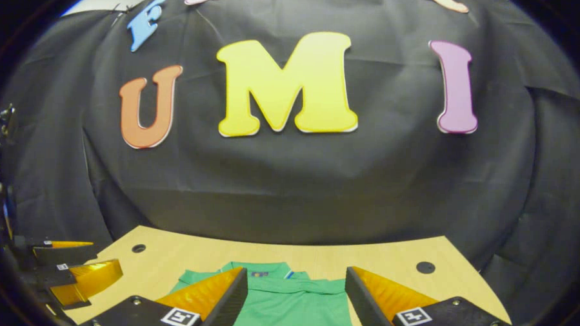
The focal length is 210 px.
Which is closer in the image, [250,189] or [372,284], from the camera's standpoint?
[372,284]

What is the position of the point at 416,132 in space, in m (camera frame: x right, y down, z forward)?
(0.326, -0.097, 0.465)

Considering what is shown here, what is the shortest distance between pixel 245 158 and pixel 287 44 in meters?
0.385

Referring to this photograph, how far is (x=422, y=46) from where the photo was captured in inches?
16.67

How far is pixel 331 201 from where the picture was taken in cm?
53.0

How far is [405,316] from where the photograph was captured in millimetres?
54

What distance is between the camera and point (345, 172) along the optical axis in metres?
0.509

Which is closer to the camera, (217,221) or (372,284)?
(372,284)

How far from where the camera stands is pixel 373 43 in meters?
0.458

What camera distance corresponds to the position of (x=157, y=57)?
55.8 centimetres

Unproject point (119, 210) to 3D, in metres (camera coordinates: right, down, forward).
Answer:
(-0.737, 0.209, 0.644)

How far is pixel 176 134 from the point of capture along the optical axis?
57.0cm

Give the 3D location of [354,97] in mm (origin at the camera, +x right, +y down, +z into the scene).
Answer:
(161, -191, 488)

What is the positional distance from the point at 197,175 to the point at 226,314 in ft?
1.796

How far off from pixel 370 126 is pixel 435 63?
32.3 cm

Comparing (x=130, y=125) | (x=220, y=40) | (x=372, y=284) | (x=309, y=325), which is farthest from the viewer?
(x=130, y=125)

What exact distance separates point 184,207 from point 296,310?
0.489 metres

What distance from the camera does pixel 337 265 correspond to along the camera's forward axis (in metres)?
0.455

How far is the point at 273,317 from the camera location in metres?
0.291

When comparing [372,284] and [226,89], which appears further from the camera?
[226,89]

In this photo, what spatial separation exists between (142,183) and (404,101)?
876 millimetres

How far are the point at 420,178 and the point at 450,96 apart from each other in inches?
11.23

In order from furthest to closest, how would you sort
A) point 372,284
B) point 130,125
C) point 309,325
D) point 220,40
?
1. point 130,125
2. point 220,40
3. point 309,325
4. point 372,284
